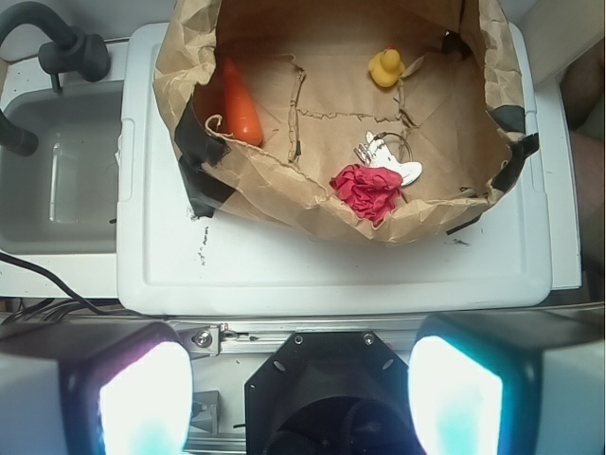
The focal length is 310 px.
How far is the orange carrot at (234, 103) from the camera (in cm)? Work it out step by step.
Real size ~ 2.6 cm
Opposite edges: (225, 106), (252, 99)
Size in the image = sqrt((252 - 225)**2 + (106 - 99)**2) = 28 px
Depth = focal length * real size / size in the image = 310 * 2.6 / 28 = 28.8 cm
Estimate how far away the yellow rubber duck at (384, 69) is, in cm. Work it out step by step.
Real size ~ 3.2 cm
Opposite edges: (374, 80), (399, 55)
Size in the image = sqrt((399 - 374)**2 + (80 - 55)**2) = 35 px
Depth = focal length * real size / size in the image = 310 * 3.2 / 35 = 28.3 cm
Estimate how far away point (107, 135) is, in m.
0.345
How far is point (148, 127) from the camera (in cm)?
31.3
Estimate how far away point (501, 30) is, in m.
0.196
